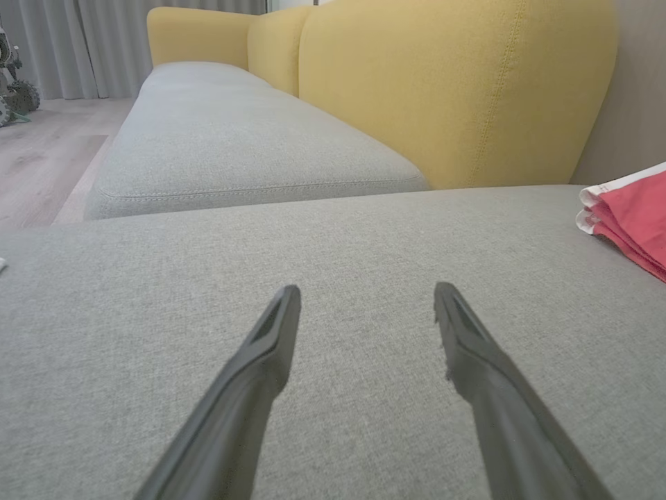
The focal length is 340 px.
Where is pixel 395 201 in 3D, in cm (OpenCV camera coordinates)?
(7.0, -5.5, 38.2)

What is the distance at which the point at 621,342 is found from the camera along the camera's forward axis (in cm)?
18.8

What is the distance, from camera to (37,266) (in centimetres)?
24.1

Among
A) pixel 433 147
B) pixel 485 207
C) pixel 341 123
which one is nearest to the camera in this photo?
pixel 485 207

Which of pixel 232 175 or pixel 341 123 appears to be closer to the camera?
pixel 232 175

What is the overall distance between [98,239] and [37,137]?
2192 millimetres

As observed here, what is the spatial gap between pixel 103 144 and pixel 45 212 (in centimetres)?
83.6

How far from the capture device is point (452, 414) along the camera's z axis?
14.7cm

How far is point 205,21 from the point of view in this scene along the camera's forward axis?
229.6 cm

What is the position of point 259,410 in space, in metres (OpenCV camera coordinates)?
(-0.015, 0.034, 0.071)

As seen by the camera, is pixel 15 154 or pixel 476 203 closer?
pixel 476 203

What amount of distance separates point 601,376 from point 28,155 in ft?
7.042

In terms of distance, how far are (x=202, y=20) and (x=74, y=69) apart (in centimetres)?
132.7

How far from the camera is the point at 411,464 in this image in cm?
12.9

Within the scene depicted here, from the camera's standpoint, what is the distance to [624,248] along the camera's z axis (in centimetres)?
28.2

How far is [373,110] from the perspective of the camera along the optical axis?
0.877 meters

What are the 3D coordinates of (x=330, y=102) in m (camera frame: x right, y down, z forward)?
(-0.006, -0.487, 1.148)

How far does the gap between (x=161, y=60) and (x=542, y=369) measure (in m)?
2.829

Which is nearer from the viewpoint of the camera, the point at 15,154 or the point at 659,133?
the point at 659,133

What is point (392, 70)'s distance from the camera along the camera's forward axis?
0.783 m

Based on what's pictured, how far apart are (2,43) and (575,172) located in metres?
2.970

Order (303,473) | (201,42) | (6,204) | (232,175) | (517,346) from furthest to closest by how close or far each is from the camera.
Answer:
(201,42) > (6,204) > (232,175) > (517,346) > (303,473)

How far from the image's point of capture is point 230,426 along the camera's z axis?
0.204 feet
